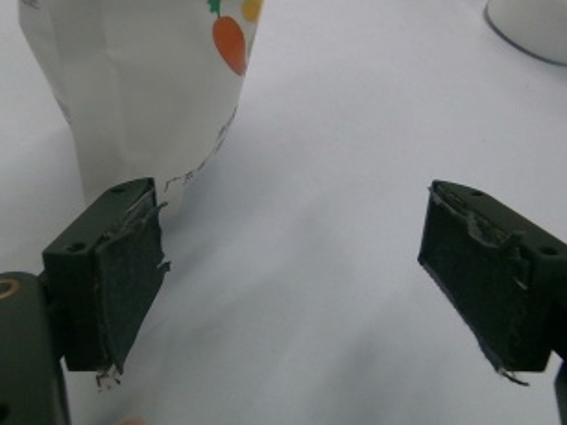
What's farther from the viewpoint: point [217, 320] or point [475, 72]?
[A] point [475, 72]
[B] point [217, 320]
A
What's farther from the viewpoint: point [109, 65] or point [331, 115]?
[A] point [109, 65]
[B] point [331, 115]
B
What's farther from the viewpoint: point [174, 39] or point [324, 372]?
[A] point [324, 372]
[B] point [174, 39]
A
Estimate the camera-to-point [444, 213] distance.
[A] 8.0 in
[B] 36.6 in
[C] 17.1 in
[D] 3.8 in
D
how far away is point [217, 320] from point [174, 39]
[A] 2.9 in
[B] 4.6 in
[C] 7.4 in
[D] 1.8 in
A
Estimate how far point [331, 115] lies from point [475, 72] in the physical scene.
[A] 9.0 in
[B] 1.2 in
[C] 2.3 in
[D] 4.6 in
D
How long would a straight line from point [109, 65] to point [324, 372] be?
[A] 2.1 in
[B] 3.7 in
B
